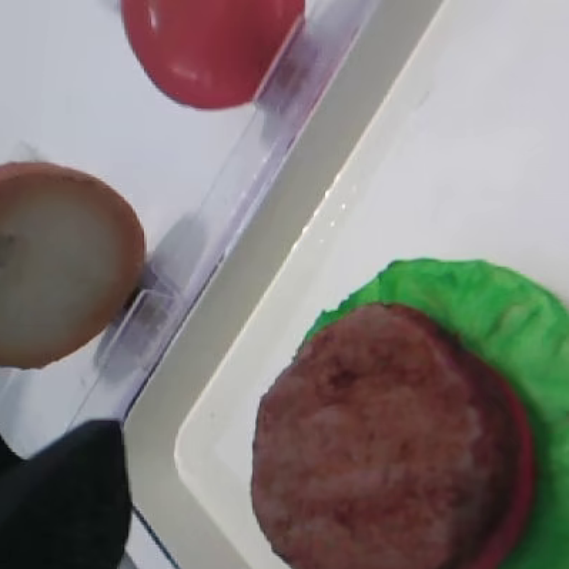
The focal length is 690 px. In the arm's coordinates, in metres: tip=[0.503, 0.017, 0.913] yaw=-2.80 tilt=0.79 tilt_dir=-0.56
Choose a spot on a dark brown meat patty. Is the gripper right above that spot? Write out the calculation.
Dark brown meat patty: pixel (384, 445)
Where the gripper would land: (520, 467)
Offset right in the image ≈ -0.034 m
Offset up in the image ≈ 0.006 m
Image right, in the arm's axes = (cos(yaw), sin(yaw)) = (cos(-2.80), sin(-2.80)) = (-0.942, -0.335)
Image up, in the arm's axes = (-sin(yaw), cos(yaw)) = (0.335, -0.942)
Move = offset right · image right + offset up · image up = -0.034 · (-0.942, -0.335) + 0.006 · (0.335, -0.942) = (0.034, 0.006) m
New position = tip + move = (0.503, 0.017) + (0.034, 0.006) = (0.537, 0.023) m
Distance to move = √(0.034² + 0.006²) = 0.035 m
Lined up (within 0.02 m)? 0.035 ≥ 0.02, so no
